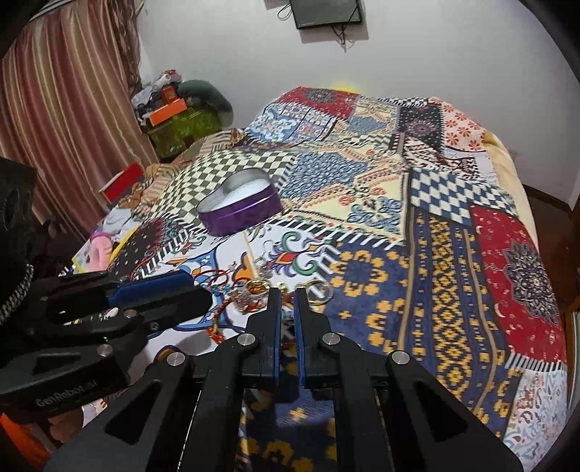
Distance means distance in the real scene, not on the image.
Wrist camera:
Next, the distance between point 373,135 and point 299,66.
119.1 centimeters
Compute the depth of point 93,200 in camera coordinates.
125.3 centimeters
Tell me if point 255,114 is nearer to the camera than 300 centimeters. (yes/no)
yes
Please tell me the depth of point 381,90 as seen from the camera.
103.9 centimeters
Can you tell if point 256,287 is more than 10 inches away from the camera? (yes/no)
no
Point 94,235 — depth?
60.2 centimeters
